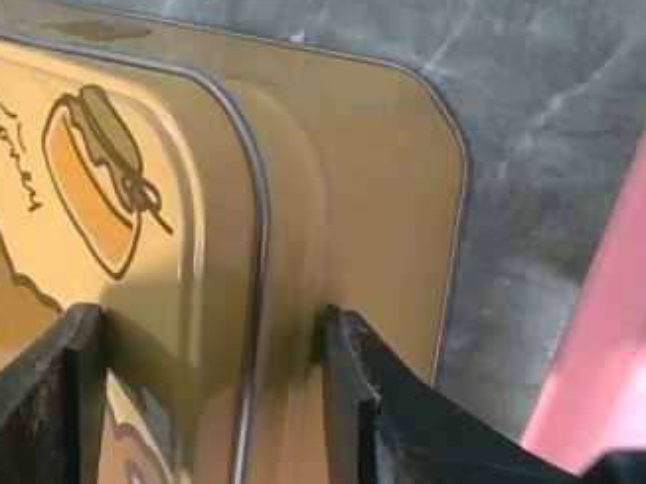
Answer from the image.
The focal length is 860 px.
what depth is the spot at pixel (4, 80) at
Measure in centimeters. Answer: 16.0 cm.
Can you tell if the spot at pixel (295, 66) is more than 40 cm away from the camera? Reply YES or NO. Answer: NO.
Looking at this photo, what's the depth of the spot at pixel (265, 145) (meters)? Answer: 0.132 m.
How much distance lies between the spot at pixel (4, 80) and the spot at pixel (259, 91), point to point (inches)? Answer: 2.1 in.
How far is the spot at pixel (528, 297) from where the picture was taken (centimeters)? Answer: 17.2 cm.
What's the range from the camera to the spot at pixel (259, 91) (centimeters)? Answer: 14.1 cm.
